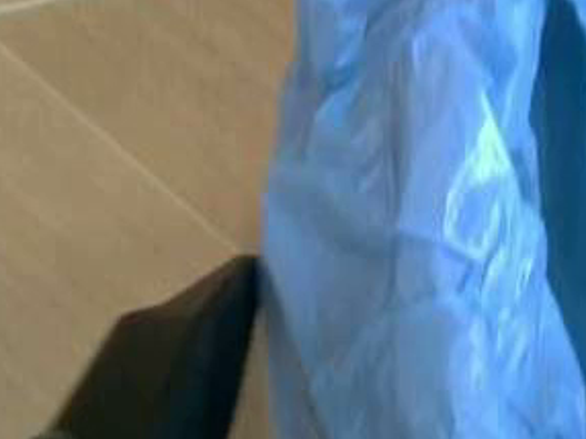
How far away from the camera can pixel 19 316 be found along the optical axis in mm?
351

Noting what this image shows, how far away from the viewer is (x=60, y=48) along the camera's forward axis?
39.1 centimetres

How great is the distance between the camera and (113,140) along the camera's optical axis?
14.69 inches

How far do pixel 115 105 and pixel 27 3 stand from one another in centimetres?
7.2

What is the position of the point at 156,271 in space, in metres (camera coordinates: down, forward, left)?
(0.021, 0.350, 0.068)

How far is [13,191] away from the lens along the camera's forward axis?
371 millimetres

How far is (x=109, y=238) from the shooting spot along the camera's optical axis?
358mm

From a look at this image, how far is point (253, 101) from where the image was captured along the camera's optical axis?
0.37m

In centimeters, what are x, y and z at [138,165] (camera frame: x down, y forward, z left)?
(-2.0, 36.7, 7.9)

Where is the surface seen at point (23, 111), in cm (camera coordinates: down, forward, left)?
(-4.2, 38.3, 14.2)

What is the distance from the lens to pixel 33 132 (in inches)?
14.93

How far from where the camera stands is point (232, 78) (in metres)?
0.38

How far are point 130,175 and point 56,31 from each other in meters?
0.08

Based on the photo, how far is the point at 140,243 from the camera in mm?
356

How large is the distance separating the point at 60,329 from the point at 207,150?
0.10 metres
